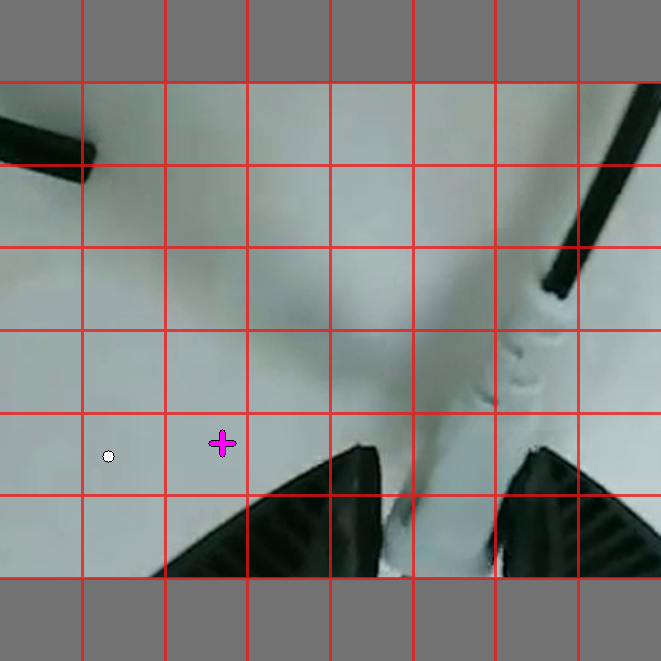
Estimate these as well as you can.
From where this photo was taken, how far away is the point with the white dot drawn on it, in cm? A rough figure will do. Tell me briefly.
Somewhere near 16 cm.

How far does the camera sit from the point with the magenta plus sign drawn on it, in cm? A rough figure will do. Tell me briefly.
Roughly 15 cm from the viewpoint.

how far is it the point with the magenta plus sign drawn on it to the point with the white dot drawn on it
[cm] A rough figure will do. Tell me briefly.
Straight line: 2 cm.

